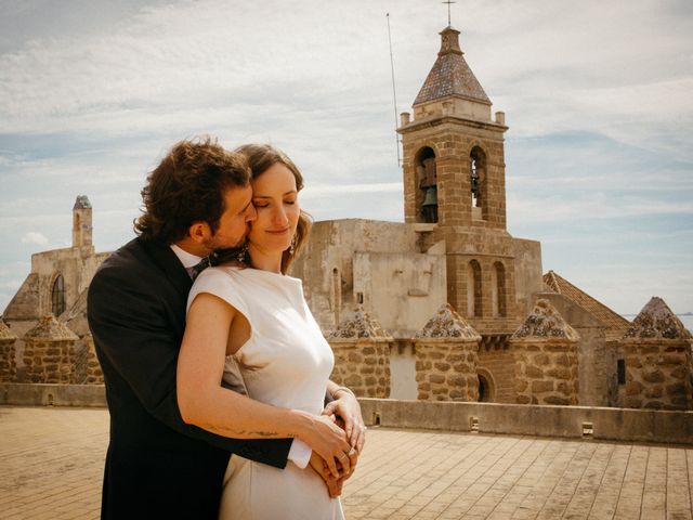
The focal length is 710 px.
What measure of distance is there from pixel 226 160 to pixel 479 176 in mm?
26525

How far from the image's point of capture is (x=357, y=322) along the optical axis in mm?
12219

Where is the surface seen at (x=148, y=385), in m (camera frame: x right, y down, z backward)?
(-0.59, 0.38, -2.12)

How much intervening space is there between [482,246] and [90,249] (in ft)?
61.5

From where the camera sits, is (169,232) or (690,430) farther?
(690,430)

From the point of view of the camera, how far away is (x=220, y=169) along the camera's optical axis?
2.24m

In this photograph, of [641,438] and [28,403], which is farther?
[28,403]

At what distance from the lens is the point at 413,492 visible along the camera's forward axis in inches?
262

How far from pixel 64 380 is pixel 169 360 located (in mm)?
14637

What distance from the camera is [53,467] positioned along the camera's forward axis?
316 inches

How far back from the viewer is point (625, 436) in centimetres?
905

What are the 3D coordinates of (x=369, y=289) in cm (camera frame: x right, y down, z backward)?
(72, 92, -2173)

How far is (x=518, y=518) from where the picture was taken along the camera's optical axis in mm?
5727

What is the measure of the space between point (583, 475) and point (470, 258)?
19.1 metres

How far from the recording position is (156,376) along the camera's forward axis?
212cm

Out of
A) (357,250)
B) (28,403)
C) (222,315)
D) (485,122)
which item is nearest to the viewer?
(222,315)

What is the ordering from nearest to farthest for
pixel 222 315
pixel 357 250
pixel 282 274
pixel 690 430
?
pixel 222 315, pixel 282 274, pixel 690 430, pixel 357 250

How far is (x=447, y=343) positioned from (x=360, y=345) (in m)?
1.63

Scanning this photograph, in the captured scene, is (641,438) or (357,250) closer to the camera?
(641,438)

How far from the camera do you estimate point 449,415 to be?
10.3 m

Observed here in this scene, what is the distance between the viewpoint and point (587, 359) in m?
26.2

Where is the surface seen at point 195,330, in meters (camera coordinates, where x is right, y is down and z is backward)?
(-0.46, 0.21, -2.13)

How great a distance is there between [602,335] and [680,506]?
21.7 metres
